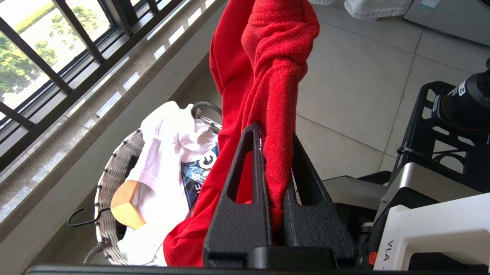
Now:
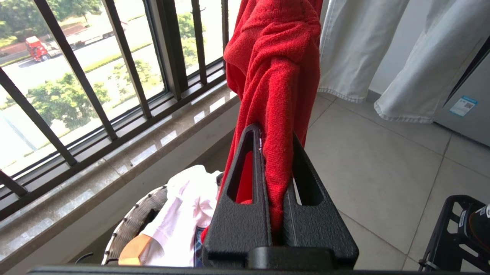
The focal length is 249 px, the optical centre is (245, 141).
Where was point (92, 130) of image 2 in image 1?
[40, 87]
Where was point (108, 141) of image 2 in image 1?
[63, 95]
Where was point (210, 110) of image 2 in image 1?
[170, 42]
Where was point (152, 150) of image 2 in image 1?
[117, 97]
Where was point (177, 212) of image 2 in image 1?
[158, 153]
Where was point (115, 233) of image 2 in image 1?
[99, 185]
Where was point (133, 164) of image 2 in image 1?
[99, 115]
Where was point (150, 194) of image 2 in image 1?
[125, 141]
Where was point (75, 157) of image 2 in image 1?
[31, 119]
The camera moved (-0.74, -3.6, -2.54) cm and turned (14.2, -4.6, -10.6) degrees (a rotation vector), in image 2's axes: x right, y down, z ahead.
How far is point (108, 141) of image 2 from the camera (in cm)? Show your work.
In image 1: (63, 95)
Lens distortion: small
Corrected for the turn = (63, 95) rotated by (-14.2, 4.6, 10.6) degrees = (102, 129)
Parallax in y = 129 - 141 = -12 px
Pixels from centre = 129 - 141 = -12 px
Depth = (focal length * move down - pixels from centre * move ahead) / parallax = (249 * (-3.6) - (-12) * (-2.54)) / (-12) = (-896.4 - 30.48) / (-12) = -926.88 / (-12) = 77.2 cm
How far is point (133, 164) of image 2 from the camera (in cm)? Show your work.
In image 1: (99, 115)
Lens distortion: small
Corrected for the turn = (99, 115) rotated by (-14.2, 4.6, 10.6) degrees = (127, 153)
Parallax in y = 153 - 164 = -11 px
Pixels from centre = 153 - 141 = 12 px
Depth = (focal length * move down - pixels from centre * move ahead) / parallax = (249 * (-3.6) - 12 * (-2.54)) / (-11) = (-896.4 - (-30.48)) / (-11) = -865.92 / (-11) = 78.7 cm
